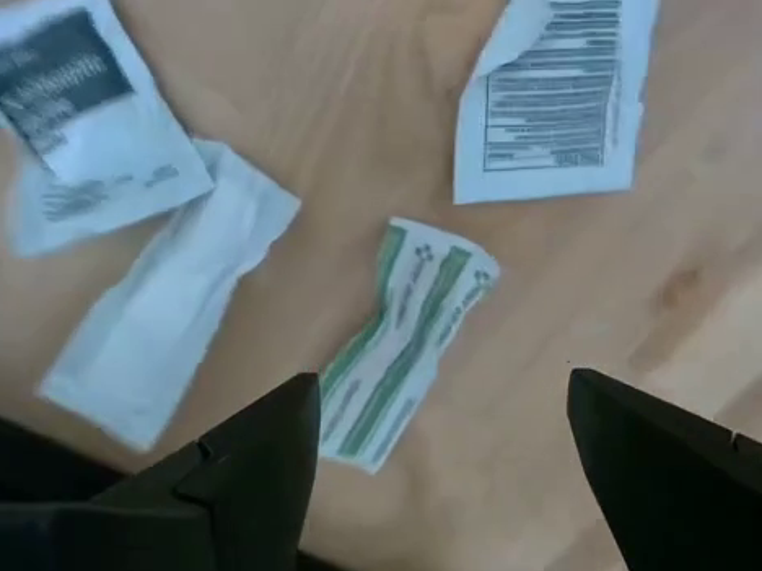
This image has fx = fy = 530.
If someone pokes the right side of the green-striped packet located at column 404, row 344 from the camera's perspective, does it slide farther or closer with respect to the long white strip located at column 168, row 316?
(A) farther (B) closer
(B)
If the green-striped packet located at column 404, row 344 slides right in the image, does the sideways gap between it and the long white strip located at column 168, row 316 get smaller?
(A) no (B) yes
(A)
